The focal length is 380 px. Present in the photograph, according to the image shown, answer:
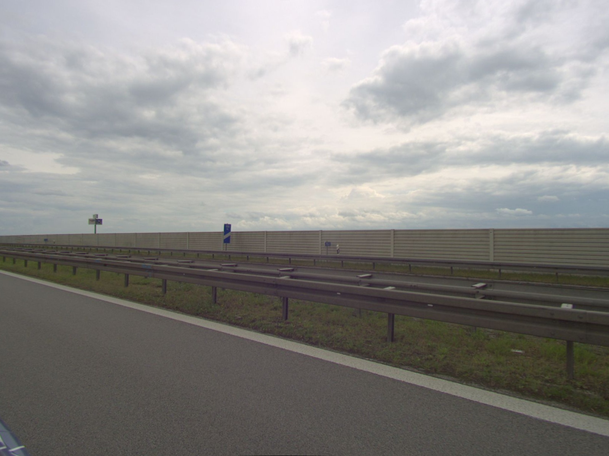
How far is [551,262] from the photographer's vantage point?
16.6 m

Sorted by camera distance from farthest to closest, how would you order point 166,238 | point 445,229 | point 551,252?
point 166,238 → point 445,229 → point 551,252

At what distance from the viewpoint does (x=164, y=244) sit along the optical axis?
119ft

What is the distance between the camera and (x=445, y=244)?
763 inches

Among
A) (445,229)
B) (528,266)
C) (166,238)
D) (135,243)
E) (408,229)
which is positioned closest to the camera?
(528,266)

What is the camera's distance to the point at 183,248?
34229mm

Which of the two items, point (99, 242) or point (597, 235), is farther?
point (99, 242)

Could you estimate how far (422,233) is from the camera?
2016 centimetres

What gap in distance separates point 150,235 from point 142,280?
28423 millimetres

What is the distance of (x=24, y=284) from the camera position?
11.1 metres

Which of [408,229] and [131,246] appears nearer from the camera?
[408,229]

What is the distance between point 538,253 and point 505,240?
4.48 ft

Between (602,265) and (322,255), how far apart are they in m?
12.5

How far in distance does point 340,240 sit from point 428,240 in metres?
5.45

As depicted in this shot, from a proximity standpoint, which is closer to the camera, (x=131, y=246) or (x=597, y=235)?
(x=597, y=235)

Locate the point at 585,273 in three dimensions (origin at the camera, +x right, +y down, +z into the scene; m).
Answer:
(11.27, 1.79, 15.82)

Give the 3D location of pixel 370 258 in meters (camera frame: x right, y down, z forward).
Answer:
(3.44, 1.58, 20.09)

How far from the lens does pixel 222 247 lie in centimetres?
3068

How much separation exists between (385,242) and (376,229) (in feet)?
2.89

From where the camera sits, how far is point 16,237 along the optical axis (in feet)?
238

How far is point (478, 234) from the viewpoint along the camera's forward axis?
1843 cm

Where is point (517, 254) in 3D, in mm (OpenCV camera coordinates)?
(9496, 1136, 17424)

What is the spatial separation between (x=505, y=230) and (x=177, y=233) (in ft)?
89.2
